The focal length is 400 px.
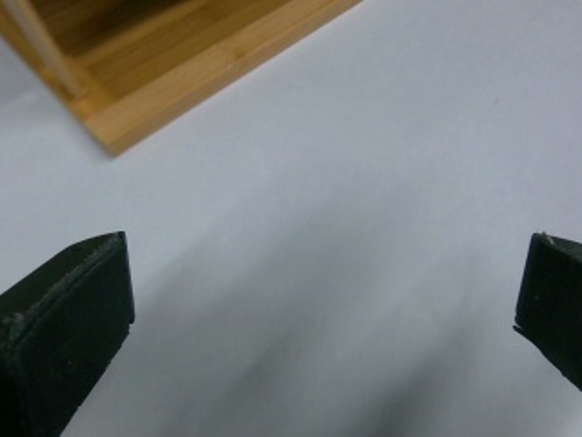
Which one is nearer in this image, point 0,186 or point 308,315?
point 308,315

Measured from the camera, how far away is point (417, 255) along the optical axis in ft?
0.497

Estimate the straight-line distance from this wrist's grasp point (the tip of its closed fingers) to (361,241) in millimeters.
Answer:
46

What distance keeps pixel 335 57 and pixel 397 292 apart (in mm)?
132

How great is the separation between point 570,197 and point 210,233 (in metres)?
0.148

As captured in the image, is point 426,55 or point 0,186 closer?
point 0,186

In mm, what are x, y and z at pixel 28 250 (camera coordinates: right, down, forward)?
(-108, 13, 161)

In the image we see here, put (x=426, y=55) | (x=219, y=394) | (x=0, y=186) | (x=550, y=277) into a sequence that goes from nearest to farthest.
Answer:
(x=550, y=277)
(x=219, y=394)
(x=0, y=186)
(x=426, y=55)

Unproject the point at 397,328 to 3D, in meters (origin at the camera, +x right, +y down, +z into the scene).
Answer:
(0.037, 0.039, 0.138)

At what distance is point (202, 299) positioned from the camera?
147 millimetres

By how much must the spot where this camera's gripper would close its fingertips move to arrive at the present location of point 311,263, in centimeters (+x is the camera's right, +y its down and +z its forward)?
(-0.1, 1.0, 3.9)

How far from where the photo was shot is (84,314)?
71 millimetres

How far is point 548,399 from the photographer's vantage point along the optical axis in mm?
125

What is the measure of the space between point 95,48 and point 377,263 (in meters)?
0.192

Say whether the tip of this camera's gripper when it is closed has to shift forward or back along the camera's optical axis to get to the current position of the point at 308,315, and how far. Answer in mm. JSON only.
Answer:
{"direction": "forward", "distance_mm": 29}

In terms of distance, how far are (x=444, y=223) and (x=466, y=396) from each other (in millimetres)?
64

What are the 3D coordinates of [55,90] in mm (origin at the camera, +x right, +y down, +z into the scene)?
(-121, -66, 202)

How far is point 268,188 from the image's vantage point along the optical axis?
6.69 inches

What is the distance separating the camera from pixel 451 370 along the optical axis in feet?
0.428

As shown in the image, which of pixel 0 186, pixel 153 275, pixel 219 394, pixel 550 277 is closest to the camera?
pixel 550 277

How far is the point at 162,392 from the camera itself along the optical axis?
0.132m

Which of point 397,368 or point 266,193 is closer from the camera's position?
point 397,368

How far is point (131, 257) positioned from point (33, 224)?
4.9 centimetres

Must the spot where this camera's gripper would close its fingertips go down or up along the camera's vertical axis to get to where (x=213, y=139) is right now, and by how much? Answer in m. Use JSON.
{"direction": "up", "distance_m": 0.045}

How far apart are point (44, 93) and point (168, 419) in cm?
17.8

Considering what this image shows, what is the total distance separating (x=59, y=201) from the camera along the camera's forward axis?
0.172 metres

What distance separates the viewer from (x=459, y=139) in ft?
0.586
